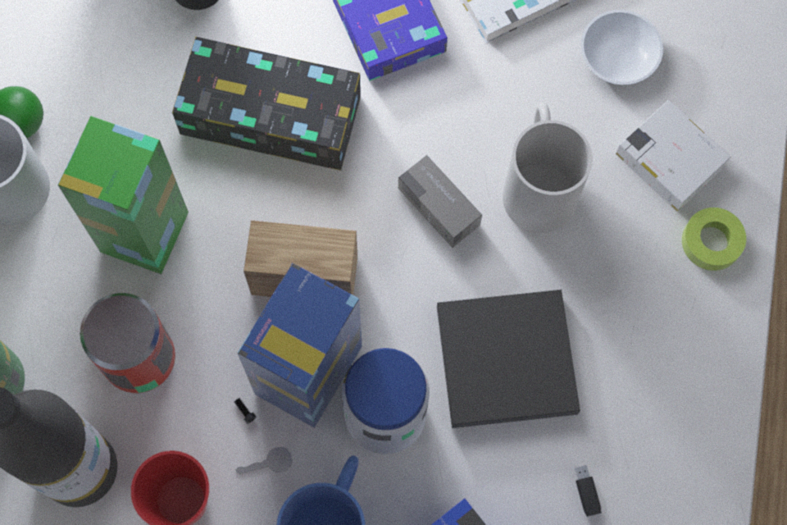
From where the picture was taken, the plug near (587,491) is about 1.32 metres away.
Along the camera's viewing axis, the bottle near (54,448) is 1.13 metres out.
The actual distance between the box near (302,344) and the bottle near (54,448) is close to 0.23 metres.
Of the surface at (209,264) and the box near (302,344), the one with the larger depth is the surface at (209,264).
The Euclidean distance from the jar near (385,400) to the plug near (587,491) measures 0.24 metres.
Measured from the camera, the jar near (385,400) is 1.23 metres away.
The camera sees the surface at (317,320) at a depth of 1.20 metres.
In camera coordinates, the surface at (119,478) has a depth of 1.33 metres.
